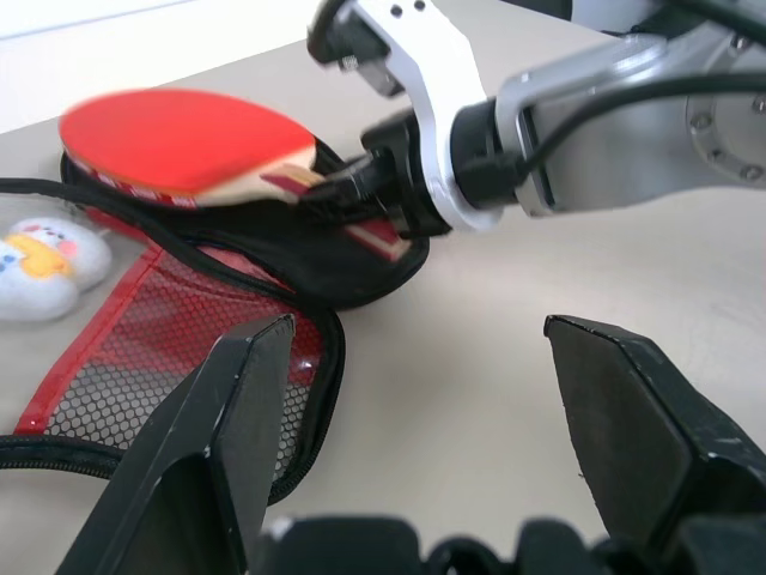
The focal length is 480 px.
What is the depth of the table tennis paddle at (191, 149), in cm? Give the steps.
Physical size ~ 15.8 cm
Opposite edges: (65, 149), (315, 149)
Size in the image = 315 - 65 = 250 px
Distance = focal length * physical size / size in the image = 480 * 15.8 / 250 = 30.3 cm
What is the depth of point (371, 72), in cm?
20.4
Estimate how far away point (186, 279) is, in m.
0.26
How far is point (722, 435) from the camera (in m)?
0.06
